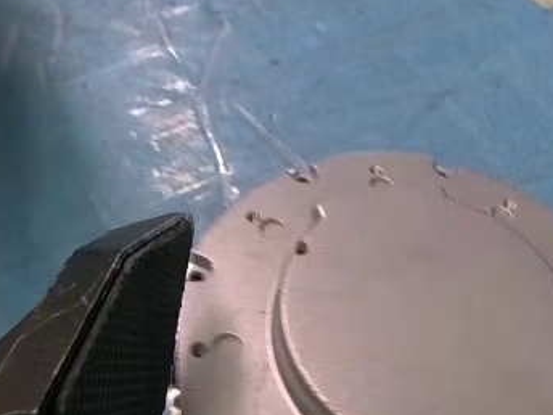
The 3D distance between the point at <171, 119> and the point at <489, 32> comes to 122 millimetres.
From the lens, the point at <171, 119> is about 223 millimetres away.
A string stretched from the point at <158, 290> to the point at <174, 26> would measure 186 millimetres.
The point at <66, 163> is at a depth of 216 millimetres.
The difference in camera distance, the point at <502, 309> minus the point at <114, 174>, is -112 millimetres.
